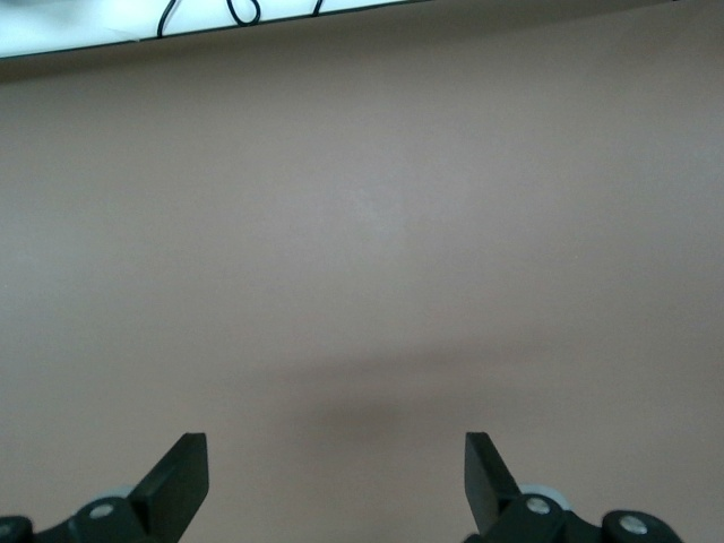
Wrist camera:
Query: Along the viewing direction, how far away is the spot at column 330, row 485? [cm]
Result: 60.6
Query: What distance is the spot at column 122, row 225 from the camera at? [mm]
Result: 612
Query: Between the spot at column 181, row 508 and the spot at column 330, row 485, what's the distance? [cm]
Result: 52.5
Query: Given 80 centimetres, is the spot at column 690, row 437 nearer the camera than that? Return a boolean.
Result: True
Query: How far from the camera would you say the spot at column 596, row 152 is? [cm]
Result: 57.5
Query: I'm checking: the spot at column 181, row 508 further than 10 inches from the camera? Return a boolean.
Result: False
